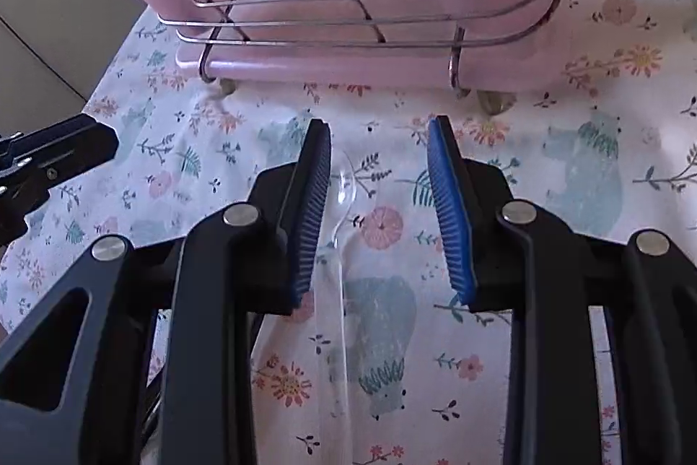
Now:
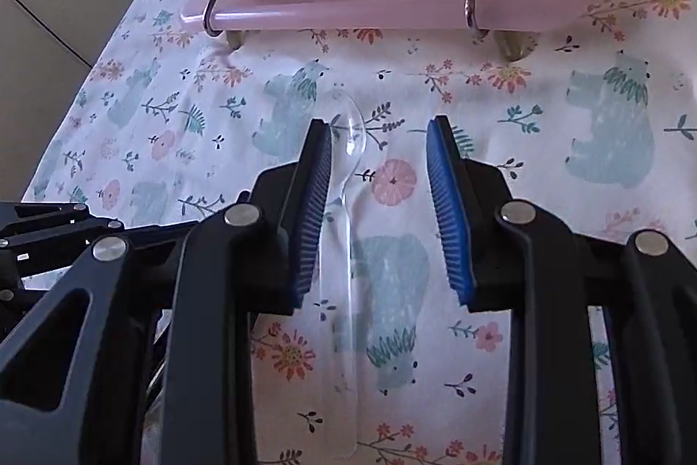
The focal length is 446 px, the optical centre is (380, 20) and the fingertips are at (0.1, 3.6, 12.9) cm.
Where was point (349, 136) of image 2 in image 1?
[340, 185]
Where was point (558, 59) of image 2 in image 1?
[535, 114]
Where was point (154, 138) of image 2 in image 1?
[151, 178]
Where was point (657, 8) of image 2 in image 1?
[630, 67]
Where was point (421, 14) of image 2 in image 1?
[408, 73]
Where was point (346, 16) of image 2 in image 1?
[337, 72]
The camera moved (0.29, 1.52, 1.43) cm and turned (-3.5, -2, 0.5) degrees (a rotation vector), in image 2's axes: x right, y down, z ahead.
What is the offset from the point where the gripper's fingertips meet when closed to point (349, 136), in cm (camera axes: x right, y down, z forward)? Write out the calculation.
Match in image 1: (340, 185)
Lens distortion: too large to triangulate
Depth ≈ 21.0 cm
Right of the camera = (x - centre x) * depth / focal length = (349 - 380) * 21.0 / 446 = -1.5 cm
Down from the camera = (y - centre y) * depth / focal length = (136 - 20) * 21.0 / 446 = 5.5 cm
Offset = (right, down, depth) - fingertips = (-1.5, 5.5, 21.0) - (0.1, 3.6, 12.9) = (-1.6, 1.9, 8.1) cm
Between the fingers? no
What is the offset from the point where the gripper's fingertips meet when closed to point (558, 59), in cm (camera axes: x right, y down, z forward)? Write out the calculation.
Match in image 1: (535, 114)
Lens distortion: too large to triangulate
Depth ≈ 19.3 cm
Right of the camera ≈ 8.1 cm
Down from the camera ≈ 1.8 cm
Offset = (right, down, depth) - fingertips = (8.1, 1.8, 19.3) - (0.1, 3.6, 12.9) = (8.0, -1.8, 6.4) cm
Between the fingers? no
